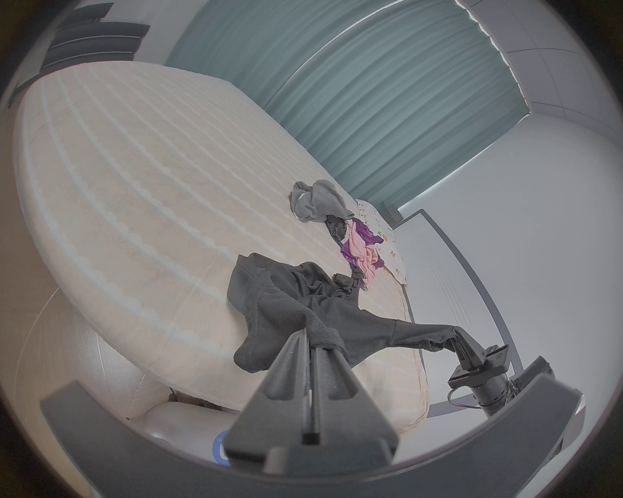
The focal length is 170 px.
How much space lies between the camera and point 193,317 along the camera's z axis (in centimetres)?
18.9

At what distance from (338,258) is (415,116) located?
1.611 meters

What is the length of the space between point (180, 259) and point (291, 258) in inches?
9.66

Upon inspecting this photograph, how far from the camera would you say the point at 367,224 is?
1.076 m

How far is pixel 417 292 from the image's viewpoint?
0.917 m

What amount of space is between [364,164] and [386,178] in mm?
278

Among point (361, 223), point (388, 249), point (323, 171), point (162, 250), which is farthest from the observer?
point (323, 171)

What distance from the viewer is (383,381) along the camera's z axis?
39.1 centimetres

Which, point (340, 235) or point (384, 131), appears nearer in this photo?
point (340, 235)

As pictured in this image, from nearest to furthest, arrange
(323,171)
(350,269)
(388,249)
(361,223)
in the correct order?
1. (350,269)
2. (361,223)
3. (388,249)
4. (323,171)

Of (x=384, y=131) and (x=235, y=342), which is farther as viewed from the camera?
(x=384, y=131)

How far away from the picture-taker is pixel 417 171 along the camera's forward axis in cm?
145.9

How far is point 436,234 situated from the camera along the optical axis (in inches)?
42.32

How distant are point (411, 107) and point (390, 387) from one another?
1.963 metres

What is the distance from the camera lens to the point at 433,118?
109.6 cm

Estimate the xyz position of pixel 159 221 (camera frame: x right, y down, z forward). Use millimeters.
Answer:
(-242, -44, 208)

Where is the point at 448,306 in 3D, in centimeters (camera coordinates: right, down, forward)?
(73.0, 30.3, 70.8)

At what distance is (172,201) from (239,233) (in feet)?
0.464

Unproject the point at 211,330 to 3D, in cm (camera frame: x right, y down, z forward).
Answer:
(-13.9, 11.3, 19.8)

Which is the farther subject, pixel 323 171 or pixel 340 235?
pixel 323 171

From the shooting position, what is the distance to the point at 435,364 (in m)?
0.574

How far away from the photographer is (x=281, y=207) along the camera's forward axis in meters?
0.492

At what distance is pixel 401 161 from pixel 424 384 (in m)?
1.775
